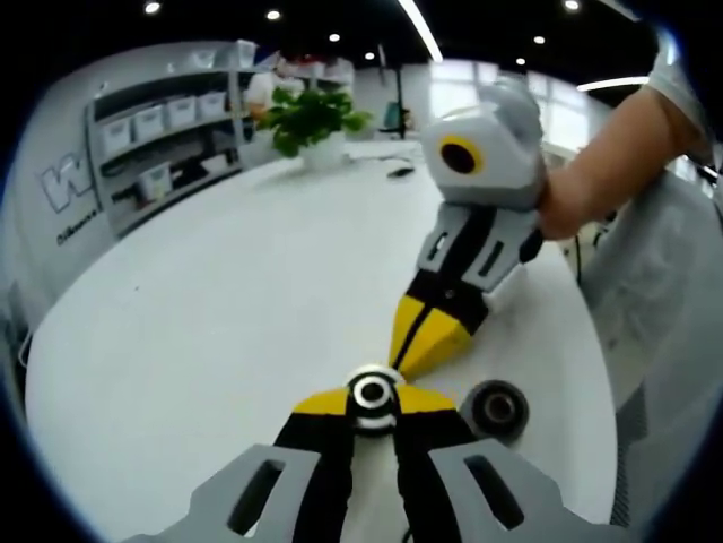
Does the small silver metal wheel at (373, 393) appear deeper in the image than the point at (264, 120)? Reply YES or NO. Answer: NO
Which object, the point at (481, 368) or the point at (251, 332), has more distance to the camera? Answer: point at (251, 332)
Give an estimate of the distance between the point at (224, 152) and the small silver metal wheel at (373, 393). Report lengths in inches. Roughly is fine. Leave out the unit. Answer: 109
